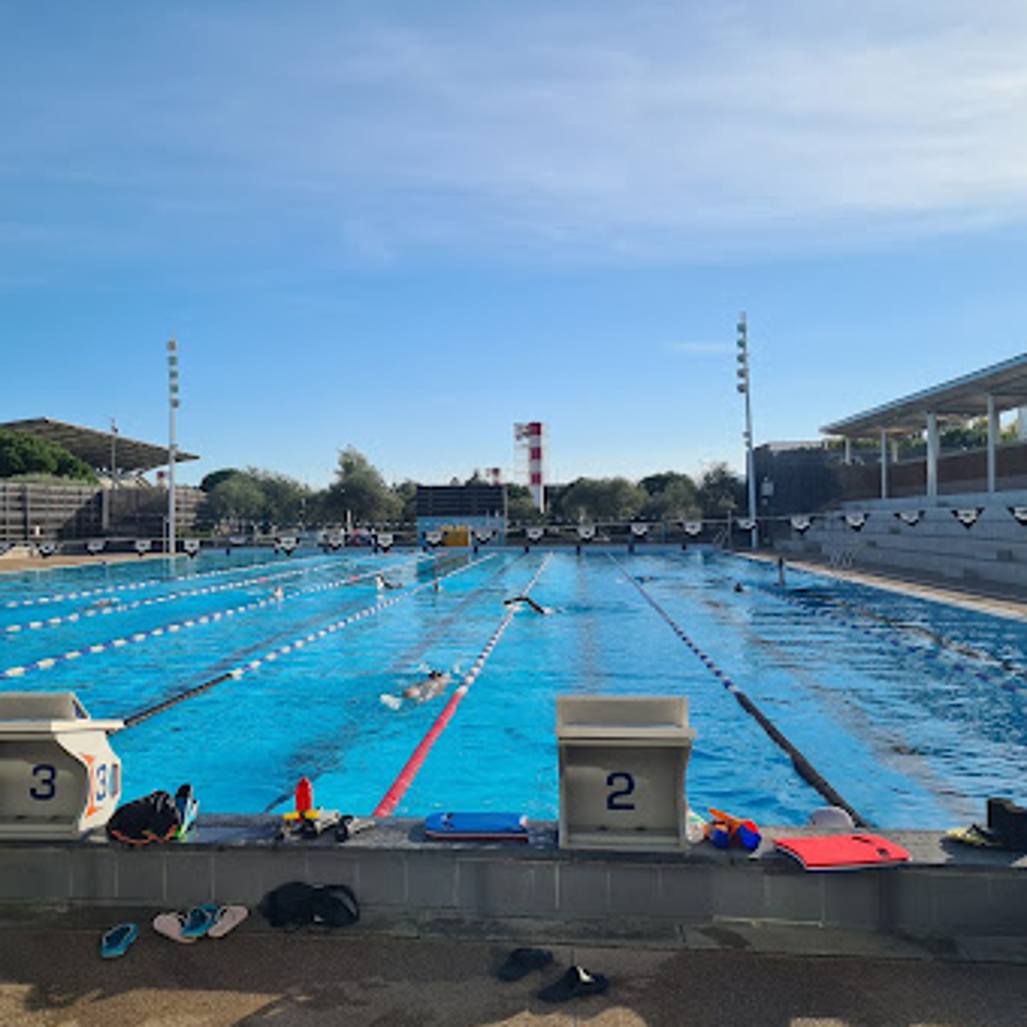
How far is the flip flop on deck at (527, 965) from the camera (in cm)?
332.6
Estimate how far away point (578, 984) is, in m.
3.15
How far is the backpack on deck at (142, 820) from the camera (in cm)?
402.3
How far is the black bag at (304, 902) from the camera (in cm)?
367.6
